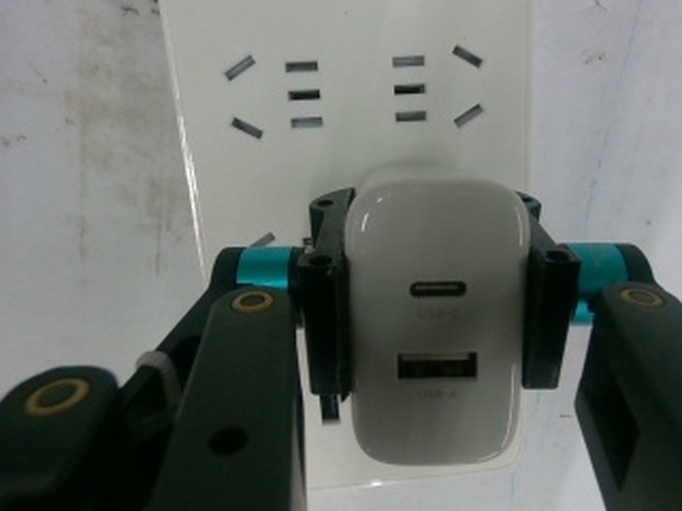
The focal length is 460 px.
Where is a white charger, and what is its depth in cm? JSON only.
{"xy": [437, 228], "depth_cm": 8.8}
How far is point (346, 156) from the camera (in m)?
0.114
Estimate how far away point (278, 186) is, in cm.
11.4
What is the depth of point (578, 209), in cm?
15.2
